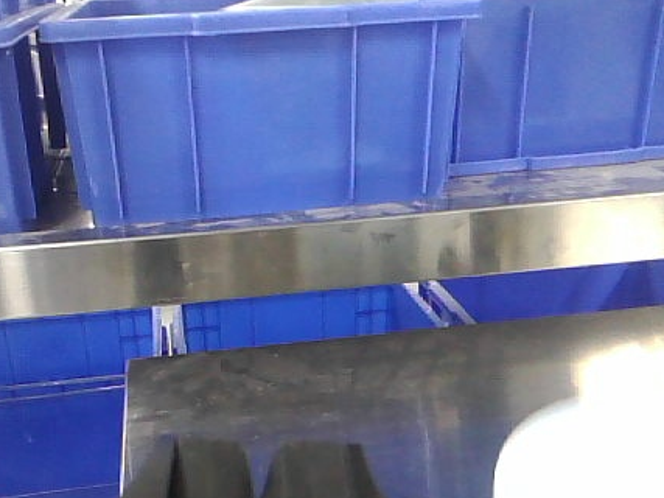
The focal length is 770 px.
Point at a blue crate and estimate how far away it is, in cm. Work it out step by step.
Location: (204, 111)
Opposite edges: (65, 114), (455, 95)
Size in pixels = sqrt((455 - 65)^2 + (114 - 95)^2) = 390 px
Actual size ≈ 32.6 cm
Distance from the camera = focal length * actual size / size in pixels = 770 * 32.6 / 390 = 64.4 cm
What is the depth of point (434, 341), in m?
0.634
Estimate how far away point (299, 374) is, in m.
0.596
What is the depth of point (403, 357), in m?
0.612
